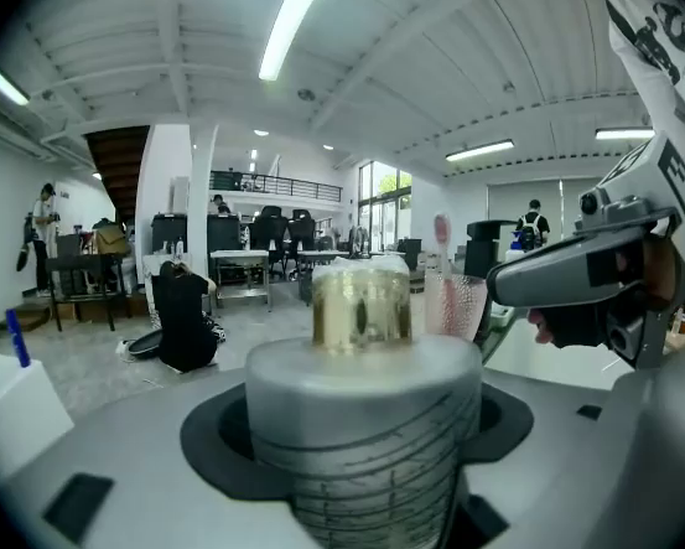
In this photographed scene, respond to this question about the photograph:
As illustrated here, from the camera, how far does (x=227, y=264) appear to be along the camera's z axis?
2.623 m

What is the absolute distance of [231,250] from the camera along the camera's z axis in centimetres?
263.2

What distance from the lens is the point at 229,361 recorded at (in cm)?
149.8

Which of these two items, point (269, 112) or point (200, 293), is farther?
point (269, 112)

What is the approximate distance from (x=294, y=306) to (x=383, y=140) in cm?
351.6

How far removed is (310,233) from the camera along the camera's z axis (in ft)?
10.367

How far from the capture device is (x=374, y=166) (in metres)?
6.918

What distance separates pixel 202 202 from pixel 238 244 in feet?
2.737

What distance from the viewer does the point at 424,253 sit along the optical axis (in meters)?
4.788

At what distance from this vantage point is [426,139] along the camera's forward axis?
2.885 m

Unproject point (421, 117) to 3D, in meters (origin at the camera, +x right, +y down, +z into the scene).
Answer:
(1.196, -2.508, 2.271)

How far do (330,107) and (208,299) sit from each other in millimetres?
3113

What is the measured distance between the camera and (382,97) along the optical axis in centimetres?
197.9

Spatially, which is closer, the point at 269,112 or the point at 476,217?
the point at 269,112

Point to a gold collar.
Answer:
(362, 311)

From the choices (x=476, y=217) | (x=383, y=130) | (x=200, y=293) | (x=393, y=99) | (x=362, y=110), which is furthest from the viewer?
(x=476, y=217)

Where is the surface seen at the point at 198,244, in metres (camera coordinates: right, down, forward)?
(-2.010, -0.401, 2.306)

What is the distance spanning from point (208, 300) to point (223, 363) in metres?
1.285
